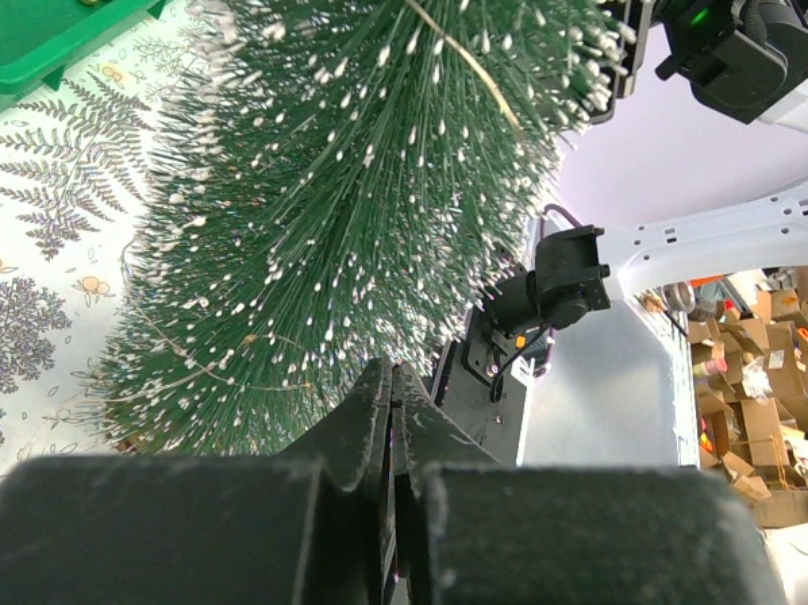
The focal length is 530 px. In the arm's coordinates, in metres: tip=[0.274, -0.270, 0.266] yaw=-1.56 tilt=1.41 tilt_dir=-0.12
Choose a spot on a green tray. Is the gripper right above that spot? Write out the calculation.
Green tray: at (26, 26)
Where the gripper would land: (389, 373)
Error right in the picture ~ -0.146 m
Error up in the picture ~ 0.295 m
Picture right, in the arm's axes = (cos(yaw), sin(yaw)) = (cos(-1.56), sin(-1.56)) = (0.011, -1.000)
Picture up, in the arm's axes = (-sin(yaw), cos(yaw)) = (1.000, 0.011)
Move = error right * picture right + error up * picture up = -0.146 * (0.011, -1.000) + 0.295 * (1.000, 0.011) = (0.293, 0.149) m
Target = tip + move = (0.274, -0.270) + (0.293, 0.149) = (0.567, -0.121) m
Distance to move = sqrt(0.293**2 + 0.149**2) = 0.329 m
Lined up (within 0.02 m)? 0.329 >= 0.02, so no
